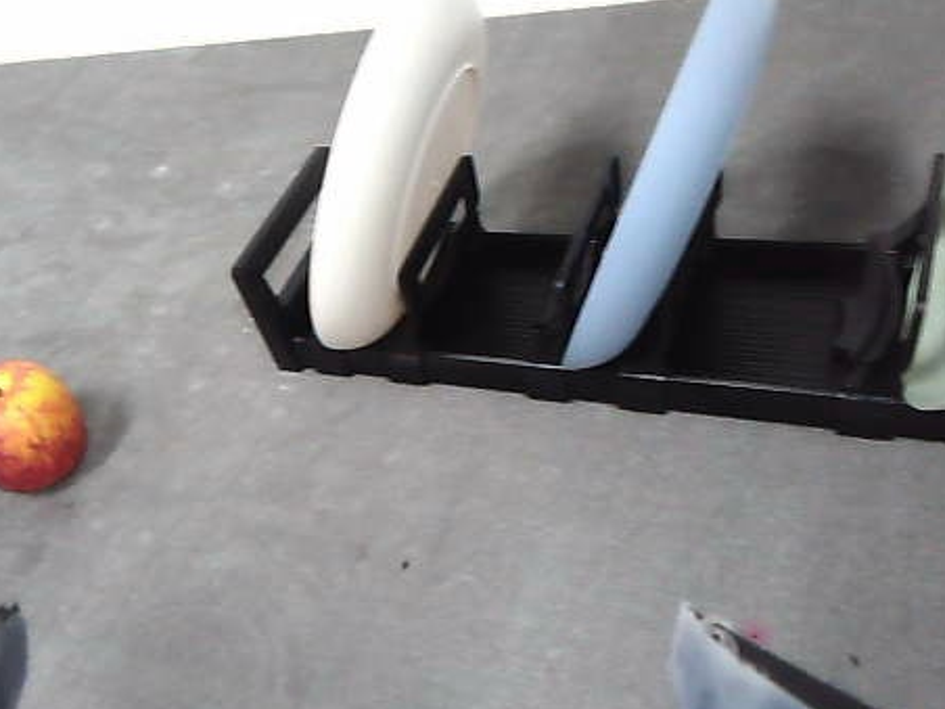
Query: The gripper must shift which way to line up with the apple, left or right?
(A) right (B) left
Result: B
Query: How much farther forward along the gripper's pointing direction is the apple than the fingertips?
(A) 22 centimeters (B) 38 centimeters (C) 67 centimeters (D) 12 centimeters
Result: B
